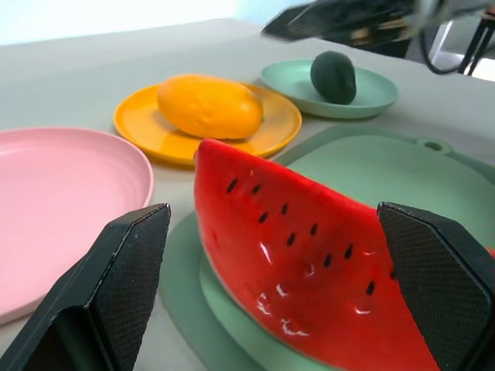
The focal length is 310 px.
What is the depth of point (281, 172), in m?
0.135
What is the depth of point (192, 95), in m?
0.290
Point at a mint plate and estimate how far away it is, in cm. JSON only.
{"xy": [372, 97], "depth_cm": 42.0}
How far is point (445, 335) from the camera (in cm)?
6.8
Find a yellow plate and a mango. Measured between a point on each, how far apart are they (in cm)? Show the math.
Yellow plate: at (138, 127), depth: about 31.0 cm
Mango: at (208, 107), depth: about 28.7 cm
Difference across the image: about 7.6 cm
Depth difference = 31.0 - 28.7 = 2.3 cm
Distance = sqrt(difference across the image^2 + depth difference^2) = sqrt(7.6^2 + 2.3^2) = 7.9 cm
